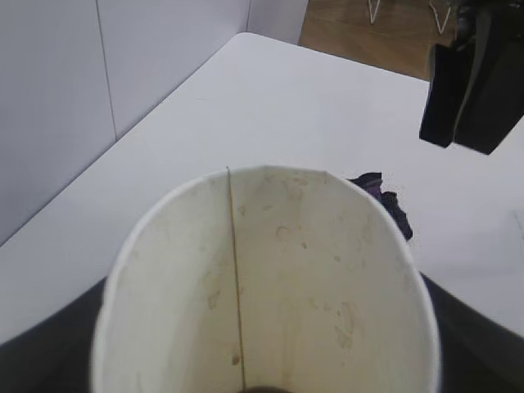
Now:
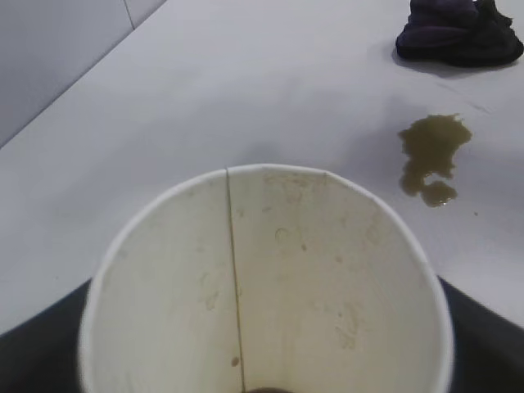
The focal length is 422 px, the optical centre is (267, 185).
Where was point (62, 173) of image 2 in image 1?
[31, 302]
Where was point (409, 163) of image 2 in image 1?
hidden
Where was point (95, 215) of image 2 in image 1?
hidden
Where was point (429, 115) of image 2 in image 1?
hidden
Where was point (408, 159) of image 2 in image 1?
hidden
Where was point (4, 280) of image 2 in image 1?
out of view
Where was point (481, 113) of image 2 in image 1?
hidden
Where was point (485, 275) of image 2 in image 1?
out of view
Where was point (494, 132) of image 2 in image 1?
hidden
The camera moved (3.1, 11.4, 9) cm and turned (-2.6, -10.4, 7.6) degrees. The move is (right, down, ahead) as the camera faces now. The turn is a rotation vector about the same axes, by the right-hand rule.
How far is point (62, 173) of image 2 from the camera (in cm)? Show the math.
Same point in image 1: (31, 302)
Lens distortion: small
Corrected for the turn = (31, 302) rotated by (2.6, 10.4, -7.6) degrees = (139, 296)
Disparity in y = 296 - 173 = 123 px
Pixels from centre = 296 - 185 = 111 px
Depth = (focal length · move down - pixels from centre · move ahead) / disparity = (422 · 11.4 - 111 · 9) / 123 = (4810.8 - 999) / 123 = 3811.8 / 123 = 31.0 cm
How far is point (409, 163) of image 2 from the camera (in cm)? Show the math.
Same point in image 1: hidden, so can't triangulate
Depth ≈ 27.8 cm
